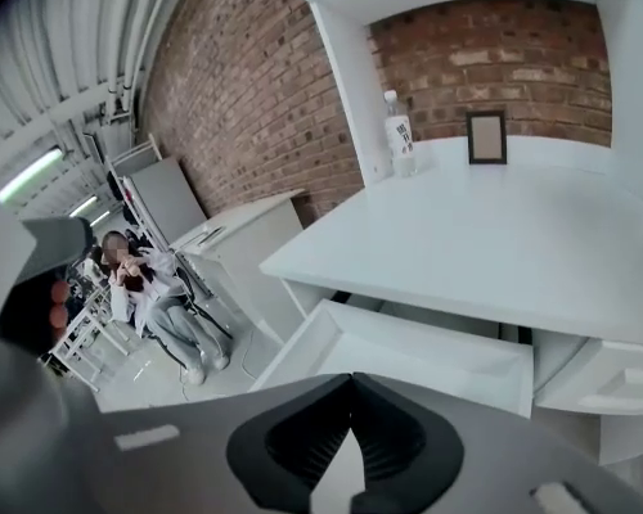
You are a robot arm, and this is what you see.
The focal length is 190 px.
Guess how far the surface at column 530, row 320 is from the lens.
83 millimetres

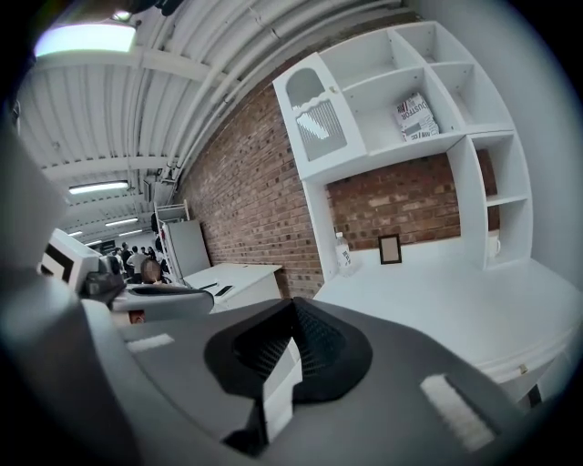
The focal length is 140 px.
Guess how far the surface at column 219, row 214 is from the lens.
1680 millimetres

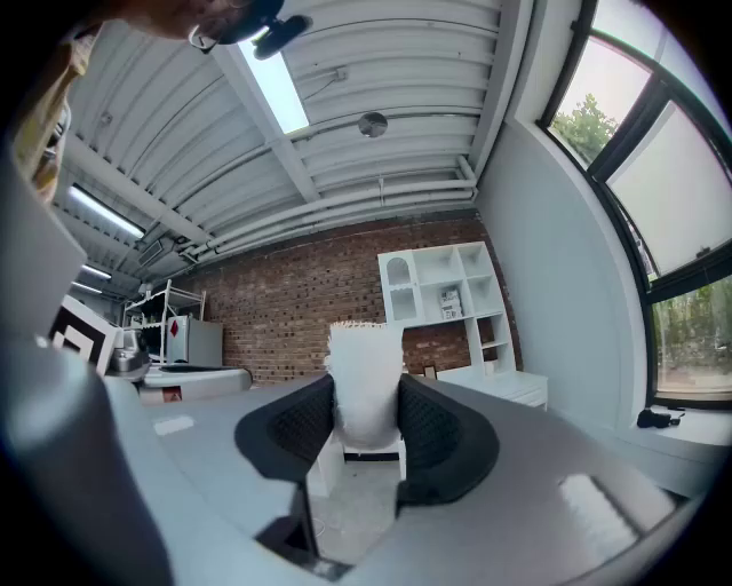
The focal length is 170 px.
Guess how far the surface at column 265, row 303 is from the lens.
1878 millimetres

